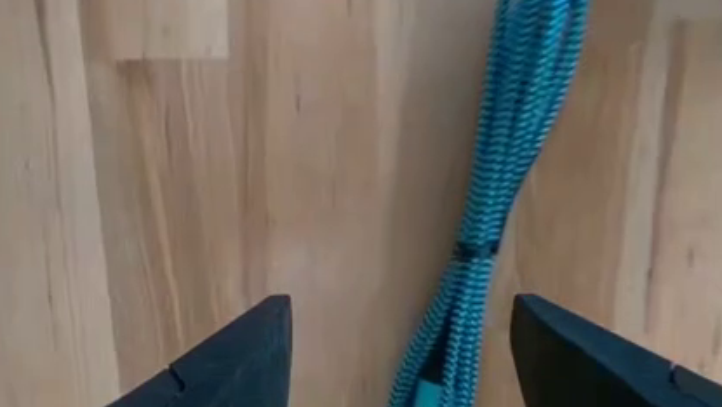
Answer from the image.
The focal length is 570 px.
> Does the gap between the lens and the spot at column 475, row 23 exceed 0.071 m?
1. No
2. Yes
2
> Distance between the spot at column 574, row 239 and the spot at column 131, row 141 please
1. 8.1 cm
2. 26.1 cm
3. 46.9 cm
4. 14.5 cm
4
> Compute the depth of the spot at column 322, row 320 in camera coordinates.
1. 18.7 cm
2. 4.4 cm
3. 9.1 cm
1
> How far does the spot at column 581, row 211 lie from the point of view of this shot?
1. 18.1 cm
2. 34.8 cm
1
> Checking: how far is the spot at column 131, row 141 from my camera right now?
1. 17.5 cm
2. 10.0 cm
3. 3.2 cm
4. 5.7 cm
1
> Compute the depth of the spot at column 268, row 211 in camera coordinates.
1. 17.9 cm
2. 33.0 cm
1
